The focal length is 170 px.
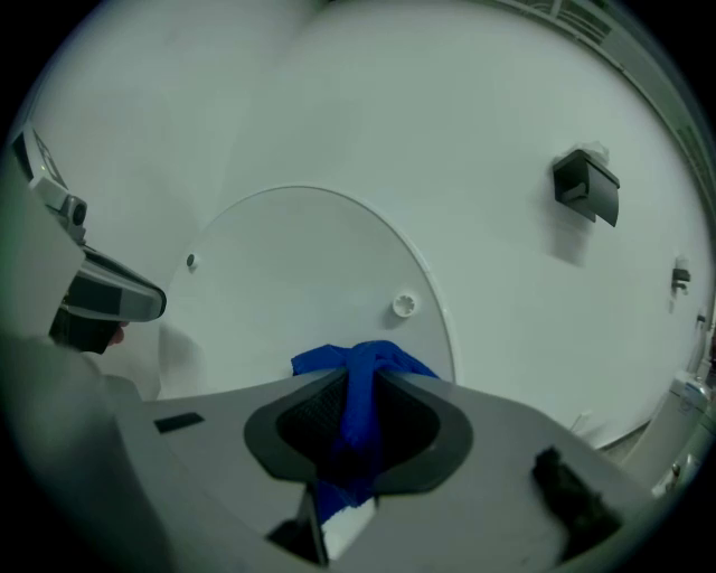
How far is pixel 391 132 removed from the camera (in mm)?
329

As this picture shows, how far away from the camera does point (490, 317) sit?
12.73 inches

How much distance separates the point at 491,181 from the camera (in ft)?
0.944

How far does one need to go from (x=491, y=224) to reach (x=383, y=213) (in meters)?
0.243

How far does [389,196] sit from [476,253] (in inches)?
8.93

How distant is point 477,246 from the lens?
317 mm

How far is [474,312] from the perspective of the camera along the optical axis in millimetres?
333

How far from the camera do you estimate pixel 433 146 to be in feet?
1.017

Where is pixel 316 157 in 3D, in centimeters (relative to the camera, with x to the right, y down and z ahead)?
(-12.0, -34.4, 38.4)

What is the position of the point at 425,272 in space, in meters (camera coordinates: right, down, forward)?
(0.137, -0.027, 0.343)

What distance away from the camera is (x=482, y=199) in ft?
0.984

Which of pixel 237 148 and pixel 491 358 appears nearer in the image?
pixel 491 358

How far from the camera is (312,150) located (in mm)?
384

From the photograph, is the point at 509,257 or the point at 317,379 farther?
the point at 509,257

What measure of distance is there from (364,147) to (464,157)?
241 mm

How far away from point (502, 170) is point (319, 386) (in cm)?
50.9

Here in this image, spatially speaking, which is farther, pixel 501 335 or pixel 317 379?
pixel 501 335
